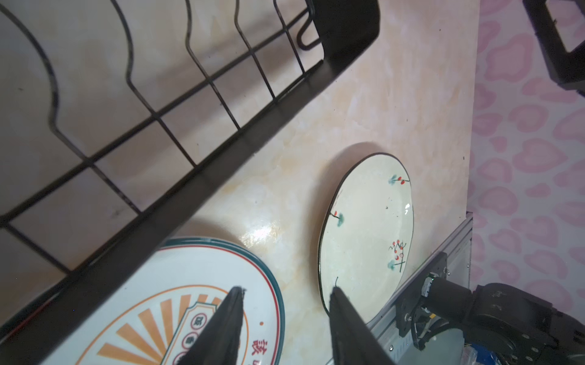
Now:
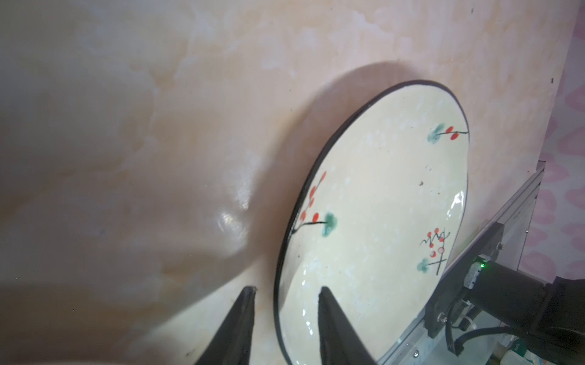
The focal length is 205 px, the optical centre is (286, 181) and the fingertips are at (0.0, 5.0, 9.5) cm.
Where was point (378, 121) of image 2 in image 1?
[364, 170]
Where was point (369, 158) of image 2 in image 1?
[360, 188]
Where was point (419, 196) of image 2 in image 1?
[386, 215]
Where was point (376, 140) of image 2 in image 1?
[363, 179]
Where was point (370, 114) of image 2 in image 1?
[360, 166]
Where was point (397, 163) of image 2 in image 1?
[373, 193]
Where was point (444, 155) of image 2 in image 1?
[398, 192]
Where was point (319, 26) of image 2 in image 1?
[339, 126]
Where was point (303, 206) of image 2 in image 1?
[332, 206]
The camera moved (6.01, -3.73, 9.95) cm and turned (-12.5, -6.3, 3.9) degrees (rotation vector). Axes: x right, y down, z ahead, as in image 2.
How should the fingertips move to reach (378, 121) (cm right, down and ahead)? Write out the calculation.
Match in image 1: (364, 170)
Lens distortion: small, but non-square pixels can throw off triangulation
Estimated depth ≈ 11.6 cm
Right of the camera ≈ 5.3 cm
Down from the camera ≈ -3.2 cm
Offset = (right, down, depth) - fingertips = (5.3, -3.2, 11.6) - (0.0, 5.0, 9.5) = (5.3, -8.2, 2.1) cm
Between the fingers? no
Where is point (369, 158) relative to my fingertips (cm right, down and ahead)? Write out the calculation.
Match in image 1: (360, 188)
Lens distortion: small, but non-square pixels can throw off triangulation
Estimated depth ≈ 12.5 cm
Right of the camera = (x - centre x) · depth / focal length = (369 - 286) · 12.5 / 205 = 5.1 cm
Down from the camera = (y - centre y) · depth / focal length = (158 - 181) · 12.5 / 205 = -1.4 cm
Offset = (right, down, depth) - fingertips = (5.1, -1.4, 12.5) - (0.0, 5.0, 9.5) = (5.1, -6.4, 3.0) cm
Between the fingers? no
